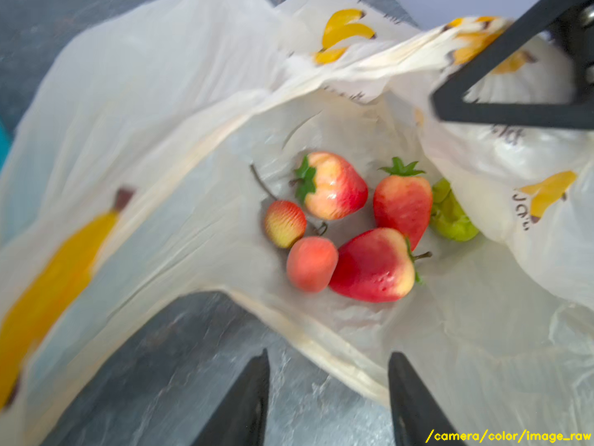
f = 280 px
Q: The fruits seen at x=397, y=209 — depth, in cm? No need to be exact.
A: 24 cm
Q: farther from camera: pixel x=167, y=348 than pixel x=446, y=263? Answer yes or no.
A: no
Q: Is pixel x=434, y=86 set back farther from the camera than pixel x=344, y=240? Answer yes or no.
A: no
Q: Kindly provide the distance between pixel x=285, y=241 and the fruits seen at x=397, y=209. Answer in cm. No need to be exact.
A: 10 cm
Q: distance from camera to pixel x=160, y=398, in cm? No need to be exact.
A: 20 cm
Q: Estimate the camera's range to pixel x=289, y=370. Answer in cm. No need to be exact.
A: 22 cm
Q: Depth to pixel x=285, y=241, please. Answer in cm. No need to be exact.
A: 23 cm
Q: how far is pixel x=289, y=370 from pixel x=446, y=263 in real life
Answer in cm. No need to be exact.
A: 18 cm
